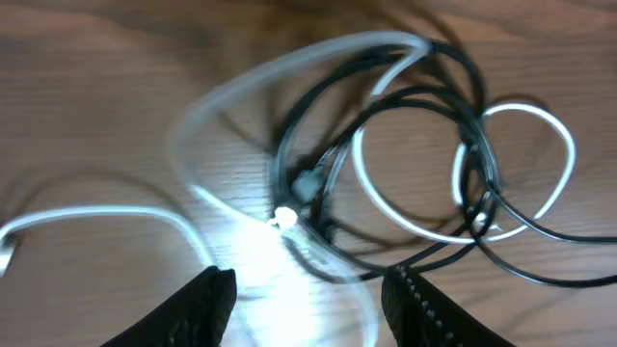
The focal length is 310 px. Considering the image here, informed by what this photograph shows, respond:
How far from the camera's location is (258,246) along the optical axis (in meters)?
0.189

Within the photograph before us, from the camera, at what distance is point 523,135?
7.82 inches

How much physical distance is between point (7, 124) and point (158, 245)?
9.0 centimetres

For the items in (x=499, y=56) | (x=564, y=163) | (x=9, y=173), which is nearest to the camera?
(x=9, y=173)

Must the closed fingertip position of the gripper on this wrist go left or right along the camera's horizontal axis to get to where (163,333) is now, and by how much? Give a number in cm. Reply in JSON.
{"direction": "left", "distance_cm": 2.7}

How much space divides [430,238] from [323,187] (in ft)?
0.283

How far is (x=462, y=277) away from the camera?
228 millimetres

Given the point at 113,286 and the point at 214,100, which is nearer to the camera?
the point at 214,100

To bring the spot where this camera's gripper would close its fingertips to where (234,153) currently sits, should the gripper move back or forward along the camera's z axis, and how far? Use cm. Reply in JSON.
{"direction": "forward", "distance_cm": 7.2}

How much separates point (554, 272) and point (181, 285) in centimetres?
27.7

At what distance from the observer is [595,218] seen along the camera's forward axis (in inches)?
9.24

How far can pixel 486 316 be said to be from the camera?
0.811 feet

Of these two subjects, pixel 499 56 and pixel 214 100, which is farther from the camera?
pixel 499 56

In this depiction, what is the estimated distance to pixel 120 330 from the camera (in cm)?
19.0

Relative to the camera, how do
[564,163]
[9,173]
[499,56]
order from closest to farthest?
[9,173] < [499,56] < [564,163]

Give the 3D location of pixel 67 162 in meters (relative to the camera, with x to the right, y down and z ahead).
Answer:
(-0.121, -0.006, 0.154)

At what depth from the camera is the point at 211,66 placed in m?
0.152

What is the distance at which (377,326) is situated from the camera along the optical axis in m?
0.228

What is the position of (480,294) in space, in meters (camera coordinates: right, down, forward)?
(0.130, 0.092, 0.238)

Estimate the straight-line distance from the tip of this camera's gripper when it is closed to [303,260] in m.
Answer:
0.105

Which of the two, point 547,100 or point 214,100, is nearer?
point 214,100

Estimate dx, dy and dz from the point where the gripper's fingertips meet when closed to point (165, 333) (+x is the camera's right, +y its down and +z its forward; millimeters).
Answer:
(-26, -4, -37)

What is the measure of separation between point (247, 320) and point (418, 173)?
14.6cm

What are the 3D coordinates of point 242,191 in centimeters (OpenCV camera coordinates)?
(-3.8, 1.0, 17.5)

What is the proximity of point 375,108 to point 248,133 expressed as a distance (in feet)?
0.233

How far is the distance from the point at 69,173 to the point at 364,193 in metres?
0.158

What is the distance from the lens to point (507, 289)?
242 millimetres
